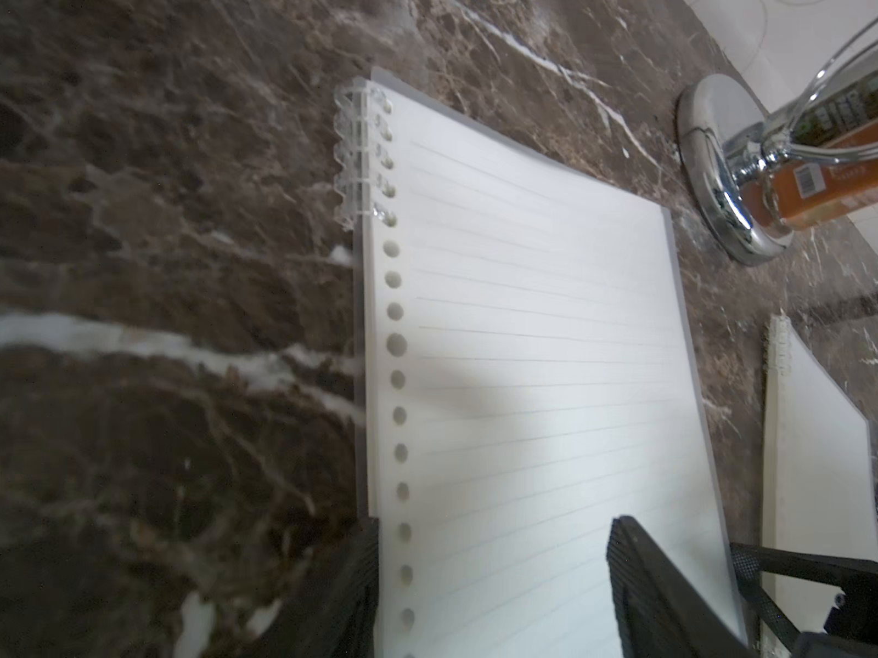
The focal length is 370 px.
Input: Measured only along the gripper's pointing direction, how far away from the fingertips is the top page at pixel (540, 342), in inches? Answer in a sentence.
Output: Along the tool axis, the top page at pixel (540, 342) sits beyond the tool tip by 2.9 in.
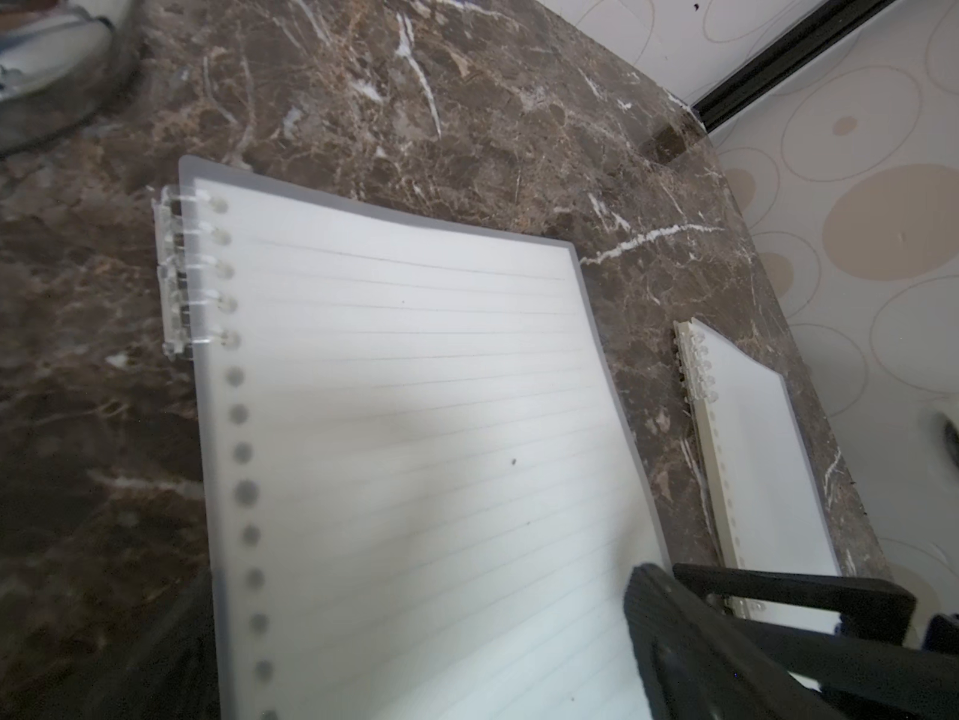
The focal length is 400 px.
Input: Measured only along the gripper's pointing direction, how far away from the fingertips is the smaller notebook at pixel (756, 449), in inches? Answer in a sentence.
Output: Along the tool axis, the smaller notebook at pixel (756, 449) sits beyond the tool tip by 6.0 in.
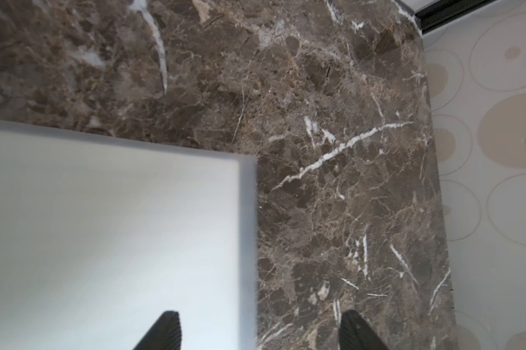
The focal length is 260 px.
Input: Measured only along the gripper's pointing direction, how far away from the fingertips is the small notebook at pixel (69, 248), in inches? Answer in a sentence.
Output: Along the tool axis, the small notebook at pixel (69, 248) sits beyond the tool tip by 1.2 in.
